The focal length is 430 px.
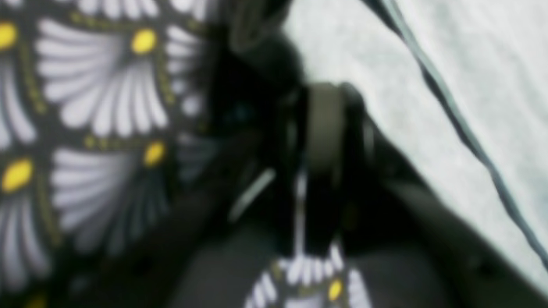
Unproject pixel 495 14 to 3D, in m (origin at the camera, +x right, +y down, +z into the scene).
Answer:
(0.129, -0.081, 0.233)

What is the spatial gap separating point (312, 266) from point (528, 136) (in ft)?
0.581

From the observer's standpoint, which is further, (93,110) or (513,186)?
(513,186)

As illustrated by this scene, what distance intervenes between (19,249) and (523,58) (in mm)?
282

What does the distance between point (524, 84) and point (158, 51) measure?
0.240 meters

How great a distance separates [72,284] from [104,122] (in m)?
0.035

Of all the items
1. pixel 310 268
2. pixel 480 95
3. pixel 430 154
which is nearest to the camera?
pixel 310 268

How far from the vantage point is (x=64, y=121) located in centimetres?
9.4

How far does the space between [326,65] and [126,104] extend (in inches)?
2.31

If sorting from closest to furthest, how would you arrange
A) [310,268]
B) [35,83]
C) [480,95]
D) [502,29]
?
[35,83], [310,268], [480,95], [502,29]

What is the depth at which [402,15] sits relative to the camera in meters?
0.165

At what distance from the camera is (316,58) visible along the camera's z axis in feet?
0.405

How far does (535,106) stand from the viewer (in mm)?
268

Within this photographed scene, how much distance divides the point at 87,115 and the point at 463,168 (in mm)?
162

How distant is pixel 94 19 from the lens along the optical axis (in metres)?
0.098

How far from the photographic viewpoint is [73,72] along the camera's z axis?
95 millimetres

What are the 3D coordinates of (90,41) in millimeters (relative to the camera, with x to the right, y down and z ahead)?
(-41, -25, 98)

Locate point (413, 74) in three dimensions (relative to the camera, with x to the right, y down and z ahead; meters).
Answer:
(0.058, -0.033, 0.171)

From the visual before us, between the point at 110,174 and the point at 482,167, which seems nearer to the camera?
the point at 110,174

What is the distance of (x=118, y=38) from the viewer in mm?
101

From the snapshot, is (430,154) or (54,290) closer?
(54,290)

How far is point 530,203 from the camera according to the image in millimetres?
240

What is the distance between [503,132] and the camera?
0.217m
